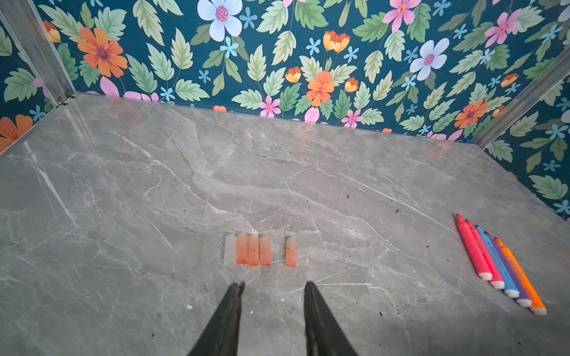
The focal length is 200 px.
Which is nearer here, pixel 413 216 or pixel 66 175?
pixel 66 175

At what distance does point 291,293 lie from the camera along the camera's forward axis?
25.2cm

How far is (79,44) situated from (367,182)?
655 millimetres

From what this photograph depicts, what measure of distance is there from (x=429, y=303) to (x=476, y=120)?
0.645 metres

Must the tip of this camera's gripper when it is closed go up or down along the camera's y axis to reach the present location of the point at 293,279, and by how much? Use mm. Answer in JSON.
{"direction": "down", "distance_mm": 72}

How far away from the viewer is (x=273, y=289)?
251 mm

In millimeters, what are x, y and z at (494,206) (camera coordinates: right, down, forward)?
(500, 54, 450)

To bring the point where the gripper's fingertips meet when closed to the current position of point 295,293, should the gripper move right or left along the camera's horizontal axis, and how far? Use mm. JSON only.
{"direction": "right", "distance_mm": 29}

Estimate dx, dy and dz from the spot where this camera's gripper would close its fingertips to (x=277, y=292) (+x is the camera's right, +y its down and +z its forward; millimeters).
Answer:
(6, 81, 155)

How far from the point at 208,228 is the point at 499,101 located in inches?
34.13

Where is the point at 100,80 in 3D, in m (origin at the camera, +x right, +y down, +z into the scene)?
(-0.397, -0.216, 0.458)

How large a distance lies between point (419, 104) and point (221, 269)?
659mm

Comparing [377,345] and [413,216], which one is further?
[413,216]

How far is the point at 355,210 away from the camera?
1.191 ft

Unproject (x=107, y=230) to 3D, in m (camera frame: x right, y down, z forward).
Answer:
(-0.217, 0.061, 0.261)

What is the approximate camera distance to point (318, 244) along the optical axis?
30.3 centimetres

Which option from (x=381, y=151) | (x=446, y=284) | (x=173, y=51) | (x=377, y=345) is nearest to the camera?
(x=377, y=345)

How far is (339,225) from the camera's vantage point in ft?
1.098

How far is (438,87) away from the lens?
1.781ft

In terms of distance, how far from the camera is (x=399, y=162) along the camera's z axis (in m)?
0.493

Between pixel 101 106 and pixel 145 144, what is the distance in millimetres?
156

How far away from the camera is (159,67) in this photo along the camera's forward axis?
0.451 meters

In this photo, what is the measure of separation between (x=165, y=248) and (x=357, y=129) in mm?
541

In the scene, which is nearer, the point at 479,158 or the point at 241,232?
the point at 241,232

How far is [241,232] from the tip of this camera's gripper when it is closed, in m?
0.206

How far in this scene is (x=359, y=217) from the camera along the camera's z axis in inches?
13.97

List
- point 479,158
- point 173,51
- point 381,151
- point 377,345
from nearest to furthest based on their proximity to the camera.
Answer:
point 377,345 → point 173,51 → point 381,151 → point 479,158
